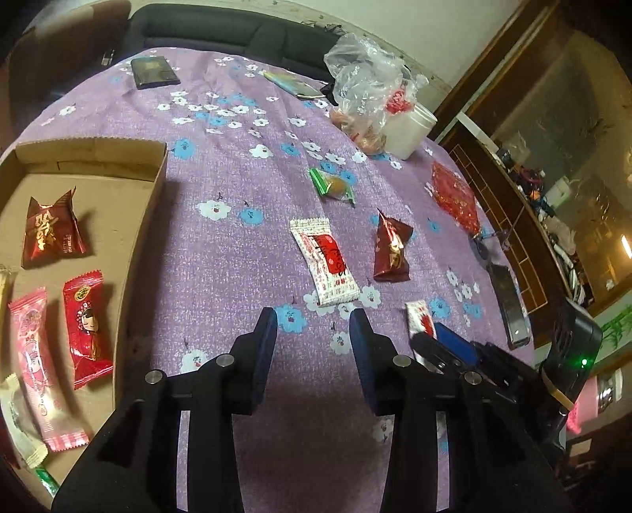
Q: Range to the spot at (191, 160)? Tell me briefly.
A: The spot at (191, 160) is at a depth of 8.0 inches.
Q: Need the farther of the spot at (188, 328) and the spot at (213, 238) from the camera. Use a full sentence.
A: Depth comparison of the spot at (188, 328) and the spot at (213, 238): the farther is the spot at (213, 238).
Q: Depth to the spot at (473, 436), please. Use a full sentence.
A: The distance between the lens and the spot at (473, 436) is 1.7 inches.
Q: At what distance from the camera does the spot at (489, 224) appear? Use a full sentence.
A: Seen from the camera, the spot at (489, 224) lies at a depth of 17.8 inches.
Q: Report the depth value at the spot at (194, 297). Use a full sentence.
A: The distance between the lens and the spot at (194, 297) is 5.7 inches.
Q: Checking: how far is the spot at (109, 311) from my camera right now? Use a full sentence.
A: From where the picture was taken, the spot at (109, 311) is about 4.3 inches away.
